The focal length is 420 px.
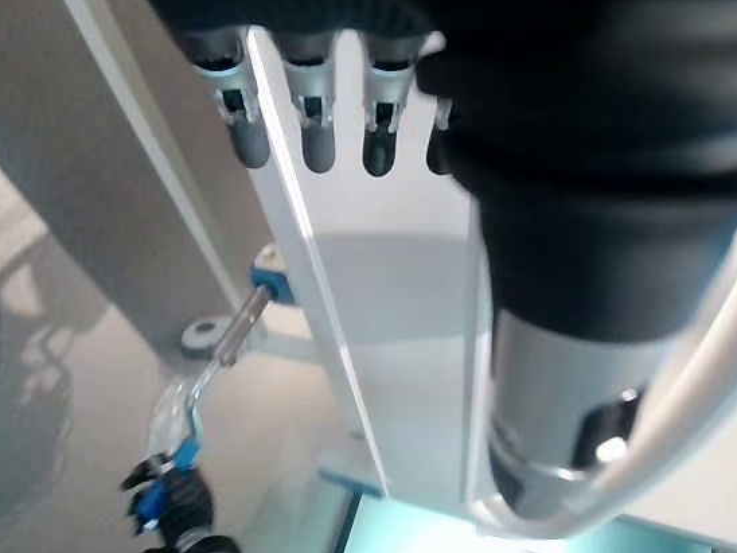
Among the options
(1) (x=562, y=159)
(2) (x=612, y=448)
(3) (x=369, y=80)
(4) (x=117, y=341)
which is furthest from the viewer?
(4) (x=117, y=341)

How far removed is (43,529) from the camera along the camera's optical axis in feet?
2.06

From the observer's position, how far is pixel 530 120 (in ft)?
0.18

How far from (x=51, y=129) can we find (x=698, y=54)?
728 millimetres

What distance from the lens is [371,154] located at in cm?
18.2

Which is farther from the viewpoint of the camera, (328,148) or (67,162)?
(67,162)

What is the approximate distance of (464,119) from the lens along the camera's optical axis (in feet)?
0.20

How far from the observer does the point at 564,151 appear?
0.05 metres

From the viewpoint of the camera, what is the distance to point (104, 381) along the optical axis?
2.272 feet

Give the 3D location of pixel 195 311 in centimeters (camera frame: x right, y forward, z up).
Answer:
(-35.1, 84.8, -7.1)

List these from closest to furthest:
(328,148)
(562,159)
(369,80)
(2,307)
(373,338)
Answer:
(562,159) → (369,80) → (328,148) → (373,338) → (2,307)

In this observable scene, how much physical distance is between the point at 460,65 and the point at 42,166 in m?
0.70

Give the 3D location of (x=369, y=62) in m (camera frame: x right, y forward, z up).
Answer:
(0.000, 0.137, 0.066)

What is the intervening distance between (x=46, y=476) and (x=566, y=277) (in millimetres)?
831

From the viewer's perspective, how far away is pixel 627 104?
4.9 centimetres

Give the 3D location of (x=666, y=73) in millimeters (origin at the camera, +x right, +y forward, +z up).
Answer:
(31, 47, 21)

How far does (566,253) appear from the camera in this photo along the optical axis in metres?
0.06

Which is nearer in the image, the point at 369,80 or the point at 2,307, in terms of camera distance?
the point at 369,80

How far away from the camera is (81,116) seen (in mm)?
614

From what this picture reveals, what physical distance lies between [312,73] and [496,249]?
107 millimetres

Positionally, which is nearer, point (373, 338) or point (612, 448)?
point (612, 448)

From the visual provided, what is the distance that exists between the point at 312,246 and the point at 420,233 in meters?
0.08

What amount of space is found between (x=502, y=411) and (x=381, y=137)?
121mm
